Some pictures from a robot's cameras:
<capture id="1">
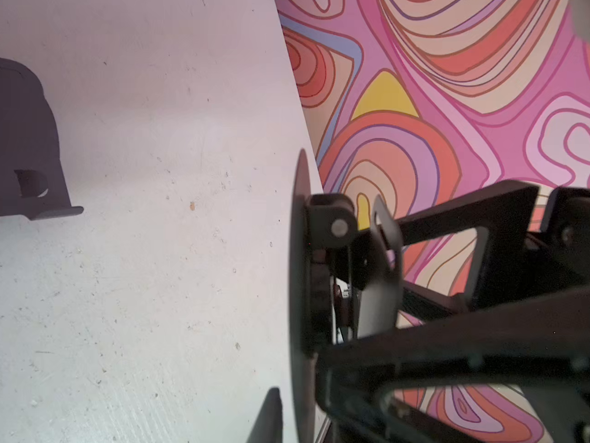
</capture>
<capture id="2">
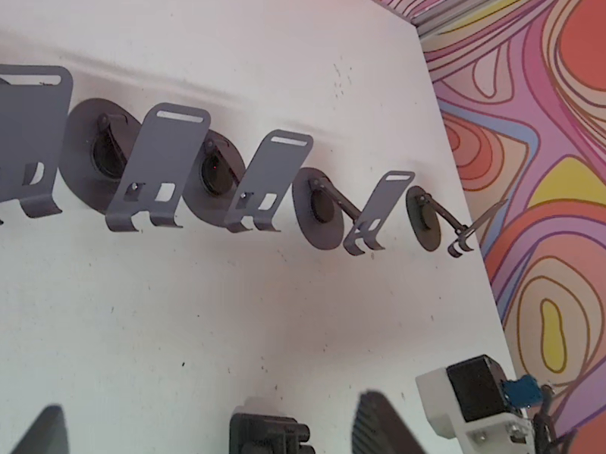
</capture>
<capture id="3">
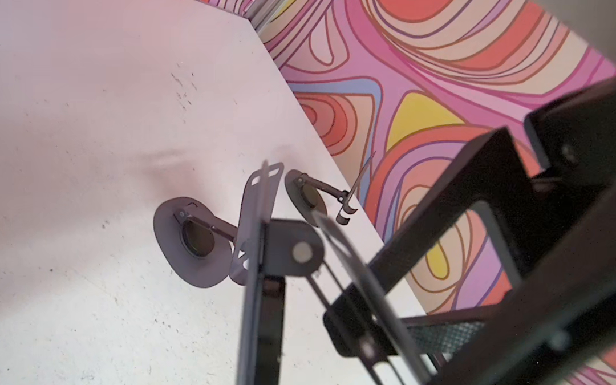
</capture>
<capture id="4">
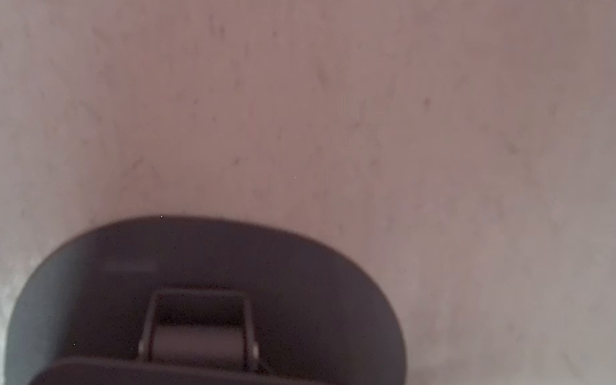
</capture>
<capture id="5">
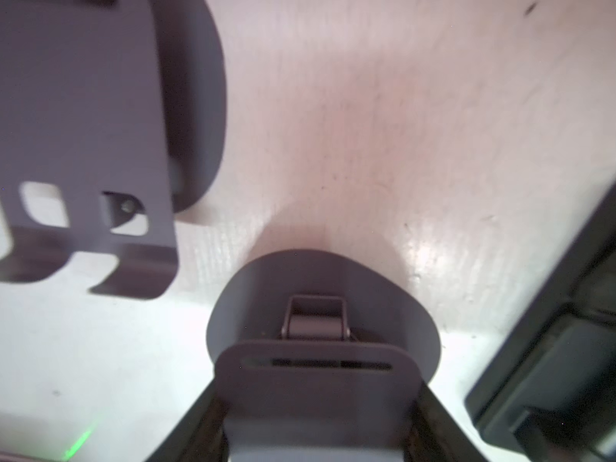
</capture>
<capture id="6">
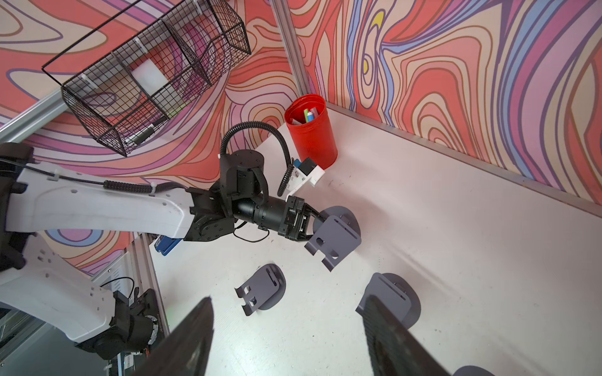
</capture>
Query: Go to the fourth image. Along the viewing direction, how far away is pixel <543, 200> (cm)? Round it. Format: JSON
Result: {"estimate_cm": 10}
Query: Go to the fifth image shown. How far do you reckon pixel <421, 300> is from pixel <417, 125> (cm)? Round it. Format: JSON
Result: {"estimate_cm": 6}
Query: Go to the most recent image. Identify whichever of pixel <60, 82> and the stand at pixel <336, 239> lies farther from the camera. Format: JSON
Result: {"estimate": "pixel <60, 82>"}
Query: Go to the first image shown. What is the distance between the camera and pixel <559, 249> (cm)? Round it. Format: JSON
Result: {"estimate_cm": 11}
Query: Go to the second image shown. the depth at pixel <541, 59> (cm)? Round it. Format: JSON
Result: {"estimate_cm": 88}
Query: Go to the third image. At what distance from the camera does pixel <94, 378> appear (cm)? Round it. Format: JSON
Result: {"estimate_cm": 20}
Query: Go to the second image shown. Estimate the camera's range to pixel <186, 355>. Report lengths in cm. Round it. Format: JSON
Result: {"estimate_cm": 38}
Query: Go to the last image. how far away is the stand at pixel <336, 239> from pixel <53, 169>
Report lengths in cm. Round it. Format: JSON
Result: {"estimate_cm": 37}
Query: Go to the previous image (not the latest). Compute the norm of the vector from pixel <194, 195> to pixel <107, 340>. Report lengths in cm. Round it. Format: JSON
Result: {"estimate_cm": 10}
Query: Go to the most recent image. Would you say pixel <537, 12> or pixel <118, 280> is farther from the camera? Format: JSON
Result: {"estimate": "pixel <118, 280>"}
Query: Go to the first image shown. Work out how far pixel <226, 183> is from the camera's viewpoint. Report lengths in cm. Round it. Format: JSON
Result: {"estimate_cm": 33}
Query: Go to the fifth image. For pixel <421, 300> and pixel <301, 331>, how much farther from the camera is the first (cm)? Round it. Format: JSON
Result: {"estimate_cm": 3}
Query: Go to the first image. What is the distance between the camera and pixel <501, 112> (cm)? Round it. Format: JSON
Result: {"estimate_cm": 47}
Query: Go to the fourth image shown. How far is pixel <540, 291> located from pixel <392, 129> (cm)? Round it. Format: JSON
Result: {"estimate_cm": 5}
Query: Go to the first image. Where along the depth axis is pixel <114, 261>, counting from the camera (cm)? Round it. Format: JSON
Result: {"estimate_cm": 21}
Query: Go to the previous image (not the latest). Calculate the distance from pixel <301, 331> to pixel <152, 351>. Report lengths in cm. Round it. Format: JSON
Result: {"estimate_cm": 11}
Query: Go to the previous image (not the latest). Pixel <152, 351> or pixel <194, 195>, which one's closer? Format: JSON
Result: {"estimate": "pixel <194, 195>"}
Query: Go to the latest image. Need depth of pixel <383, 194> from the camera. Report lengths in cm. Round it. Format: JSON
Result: {"estimate_cm": 48}
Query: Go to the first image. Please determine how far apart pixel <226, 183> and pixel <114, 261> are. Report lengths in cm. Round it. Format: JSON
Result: {"estimate_cm": 14}
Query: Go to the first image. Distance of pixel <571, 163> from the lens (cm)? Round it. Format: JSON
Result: {"estimate_cm": 45}
